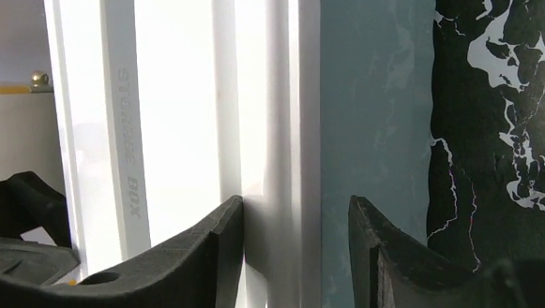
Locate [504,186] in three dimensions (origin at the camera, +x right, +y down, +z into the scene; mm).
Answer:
(131, 19, 216)

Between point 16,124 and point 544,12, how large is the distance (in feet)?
1.935

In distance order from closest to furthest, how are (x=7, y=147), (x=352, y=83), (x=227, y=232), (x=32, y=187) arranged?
(x=227, y=232) < (x=352, y=83) < (x=32, y=187) < (x=7, y=147)

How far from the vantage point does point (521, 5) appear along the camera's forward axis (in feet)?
0.652

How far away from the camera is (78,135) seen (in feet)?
0.831

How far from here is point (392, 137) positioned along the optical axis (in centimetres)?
19.6

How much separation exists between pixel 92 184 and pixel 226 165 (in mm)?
130

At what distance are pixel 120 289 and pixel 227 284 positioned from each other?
4.2cm

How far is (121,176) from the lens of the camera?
219 mm

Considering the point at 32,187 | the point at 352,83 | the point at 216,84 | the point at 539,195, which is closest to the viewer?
the point at 216,84

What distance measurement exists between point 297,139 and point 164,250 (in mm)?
55

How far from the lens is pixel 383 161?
193 millimetres

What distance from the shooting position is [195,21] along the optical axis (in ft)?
0.495

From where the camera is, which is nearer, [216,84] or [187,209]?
[216,84]

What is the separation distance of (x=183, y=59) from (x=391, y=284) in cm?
12.3

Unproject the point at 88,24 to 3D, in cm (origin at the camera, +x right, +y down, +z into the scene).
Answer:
(-9.5, -6.7, 22.2)

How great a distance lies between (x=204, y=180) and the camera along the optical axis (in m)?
0.161

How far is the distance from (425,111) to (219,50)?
12.8 cm

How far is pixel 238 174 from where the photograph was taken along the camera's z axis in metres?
0.151

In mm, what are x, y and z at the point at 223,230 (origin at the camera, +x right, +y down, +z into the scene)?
(-12, 20, 108)

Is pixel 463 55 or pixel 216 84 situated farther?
pixel 463 55

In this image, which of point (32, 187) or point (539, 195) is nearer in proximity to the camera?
point (539, 195)

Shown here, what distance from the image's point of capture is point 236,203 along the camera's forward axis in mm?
134
